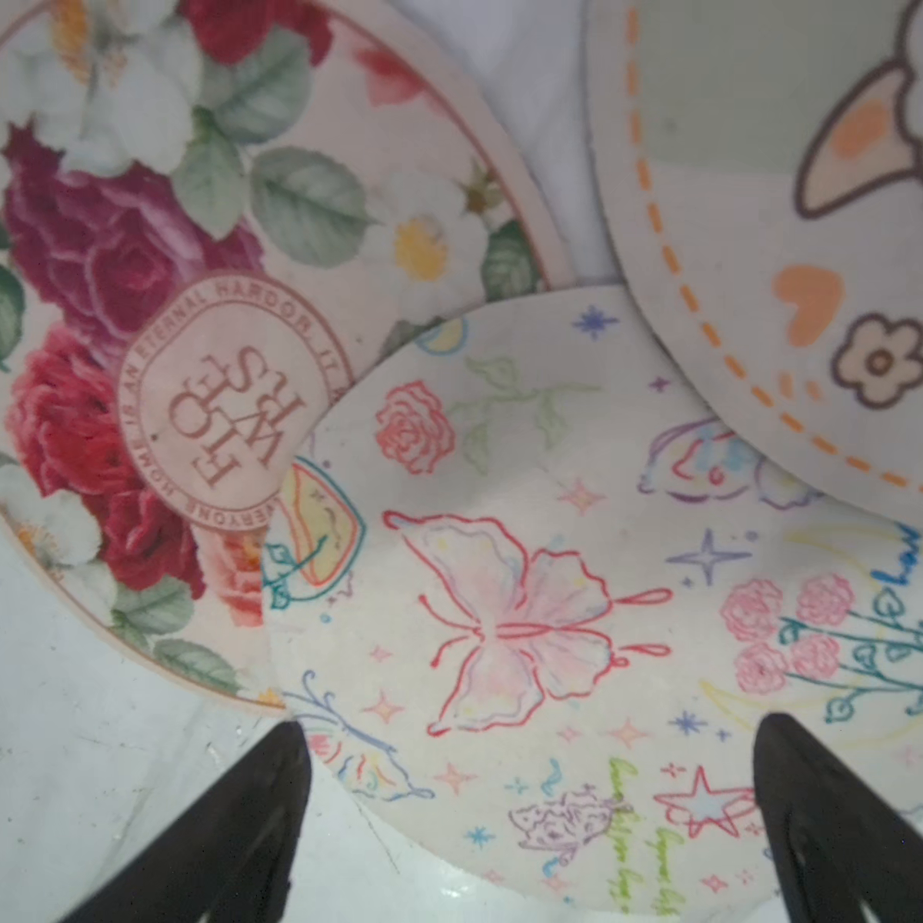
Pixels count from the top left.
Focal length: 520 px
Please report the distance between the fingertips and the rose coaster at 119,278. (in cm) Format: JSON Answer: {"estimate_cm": 14}
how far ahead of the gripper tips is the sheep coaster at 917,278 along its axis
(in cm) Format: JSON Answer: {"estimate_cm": 4}
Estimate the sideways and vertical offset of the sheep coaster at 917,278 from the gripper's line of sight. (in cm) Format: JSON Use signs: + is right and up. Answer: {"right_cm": 7, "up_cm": 7}
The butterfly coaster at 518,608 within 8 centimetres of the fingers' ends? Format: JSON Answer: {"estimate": true}
